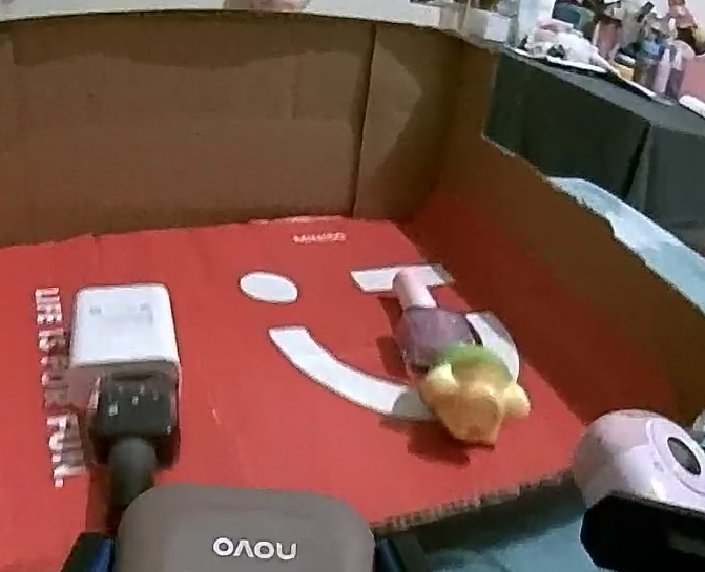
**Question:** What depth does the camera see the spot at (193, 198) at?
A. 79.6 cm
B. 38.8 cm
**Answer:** B

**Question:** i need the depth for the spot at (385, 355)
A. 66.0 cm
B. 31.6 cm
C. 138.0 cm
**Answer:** B

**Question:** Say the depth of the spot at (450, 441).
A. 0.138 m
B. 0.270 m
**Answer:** B

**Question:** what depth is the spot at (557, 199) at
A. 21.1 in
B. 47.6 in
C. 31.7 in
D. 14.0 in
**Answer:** D

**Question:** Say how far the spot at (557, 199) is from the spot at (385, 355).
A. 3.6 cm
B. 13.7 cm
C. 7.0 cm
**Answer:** B

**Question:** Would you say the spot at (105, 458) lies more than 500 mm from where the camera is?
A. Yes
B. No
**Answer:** B

